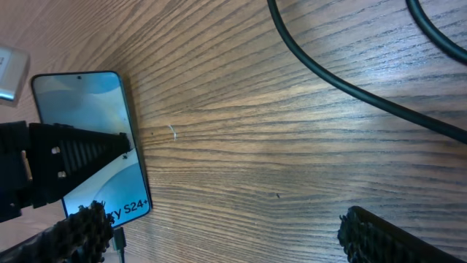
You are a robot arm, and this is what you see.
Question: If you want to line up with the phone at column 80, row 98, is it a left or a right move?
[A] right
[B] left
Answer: B

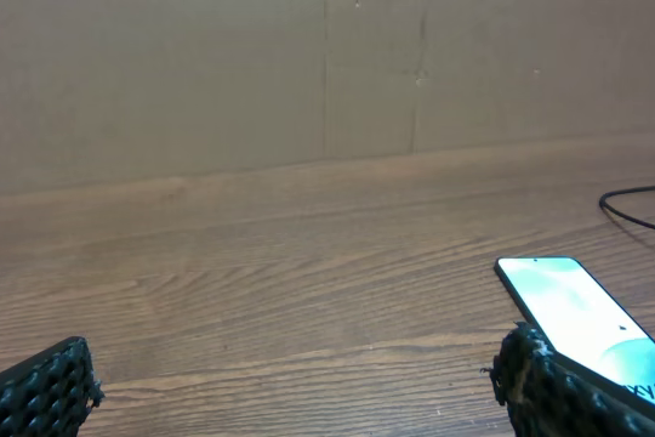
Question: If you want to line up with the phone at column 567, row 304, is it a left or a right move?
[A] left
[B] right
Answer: B

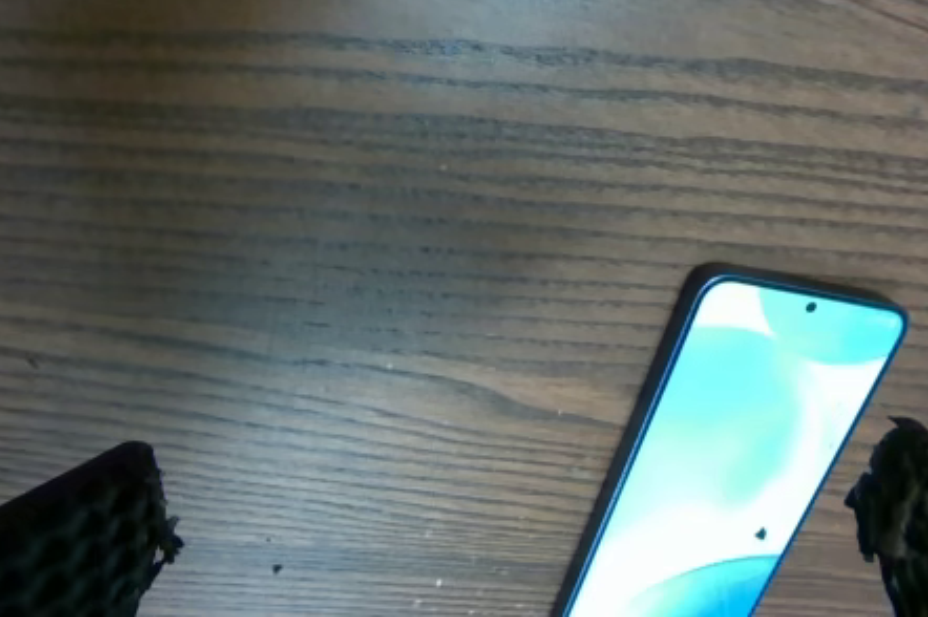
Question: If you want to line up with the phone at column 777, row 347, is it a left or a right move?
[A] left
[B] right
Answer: B

